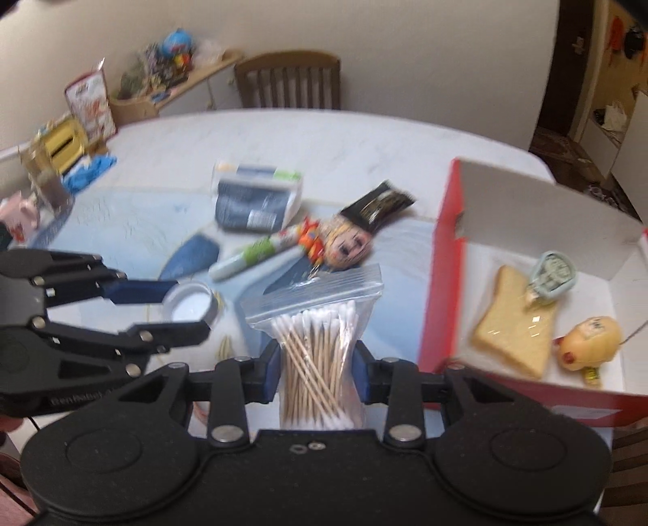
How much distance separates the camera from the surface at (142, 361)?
132 millimeters.
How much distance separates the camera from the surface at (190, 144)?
548 millimeters.
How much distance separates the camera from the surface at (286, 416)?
131 millimeters.
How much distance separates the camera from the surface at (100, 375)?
104 millimeters.
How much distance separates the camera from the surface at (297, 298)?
154 millimeters.
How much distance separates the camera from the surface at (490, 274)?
295 millimeters.
